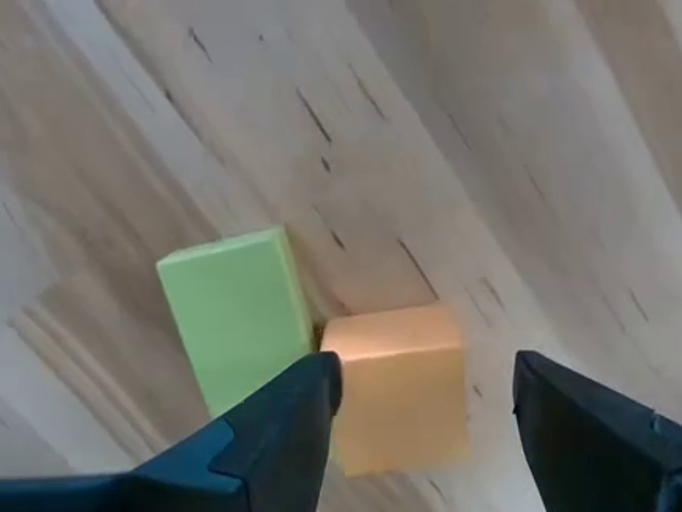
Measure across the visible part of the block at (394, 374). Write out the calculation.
Physical size: about 3.9 cm
Edge pixels: (388, 312), (404, 469)
Apparent size = sqrt((404 - 388)^2 + (469 - 312)^2) = 158 px
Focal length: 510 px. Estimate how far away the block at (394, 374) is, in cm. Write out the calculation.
Depth = focal length * physical size / apparent size = 510 * 3.9 / 158 = 12.6 cm
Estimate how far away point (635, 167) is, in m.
0.129
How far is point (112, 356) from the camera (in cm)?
13.6
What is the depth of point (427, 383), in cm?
12.0
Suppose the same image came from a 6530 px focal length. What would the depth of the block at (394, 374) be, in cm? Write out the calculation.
Depth = focal length * physical size / apparent size = 6530 * 3.9 / 158 = 161.2 cm
